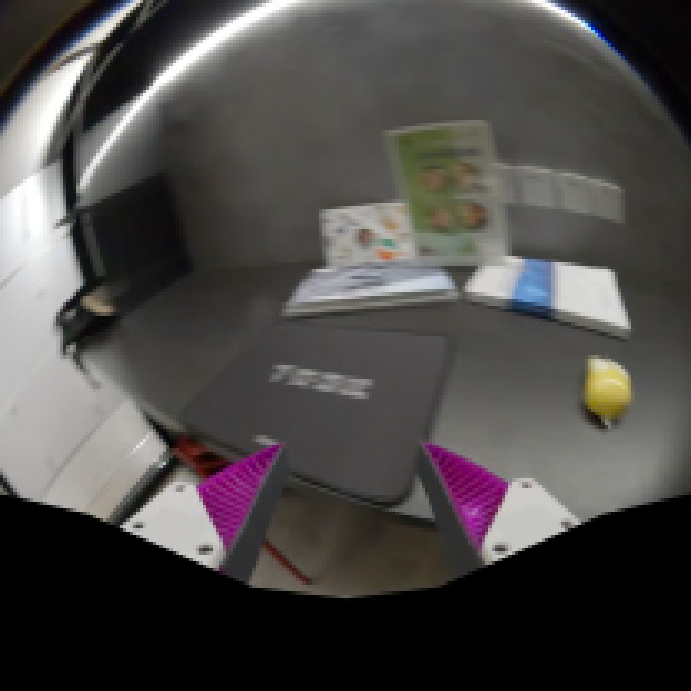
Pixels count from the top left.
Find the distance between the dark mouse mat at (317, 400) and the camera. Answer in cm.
31.9 cm
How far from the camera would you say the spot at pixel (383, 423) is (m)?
0.276 m
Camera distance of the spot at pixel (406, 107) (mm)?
478 mm
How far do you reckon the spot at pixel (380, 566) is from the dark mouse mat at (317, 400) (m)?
1.057 m
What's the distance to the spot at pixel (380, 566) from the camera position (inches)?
36.4 in
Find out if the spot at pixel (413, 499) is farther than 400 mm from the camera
nope
